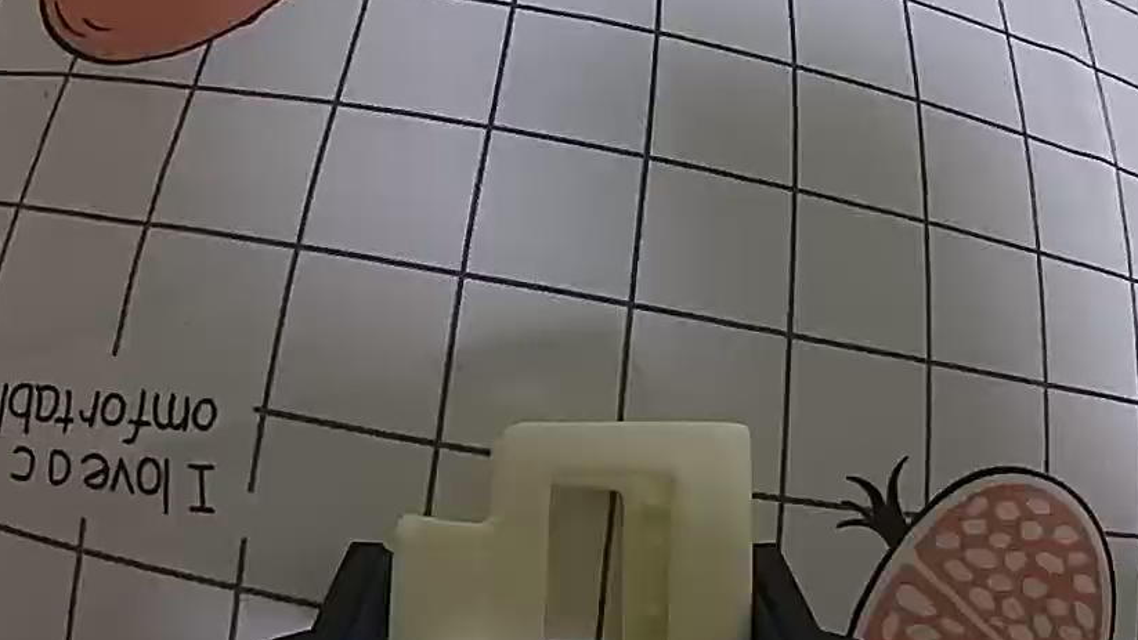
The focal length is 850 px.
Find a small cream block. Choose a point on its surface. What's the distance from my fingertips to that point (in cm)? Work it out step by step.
Where the fingertips would meet: at (553, 571), depth ≈ 13.1 cm
Small cream block: at (472, 586), depth ≈ 10.8 cm
Forward = object depth − fingertip depth = 10.8 − 13.1 = -2.3 cm
Right of the fingertips ≈ -1.1 cm
Down from the fingertips ≈ -0.4 cm
Distance = √(forward² + right² + down²) = √((-2.3)² + (-1.1)² + (-0.4)²) = 2.6 cm
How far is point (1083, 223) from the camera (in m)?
0.165
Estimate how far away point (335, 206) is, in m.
0.145
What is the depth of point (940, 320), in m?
0.154
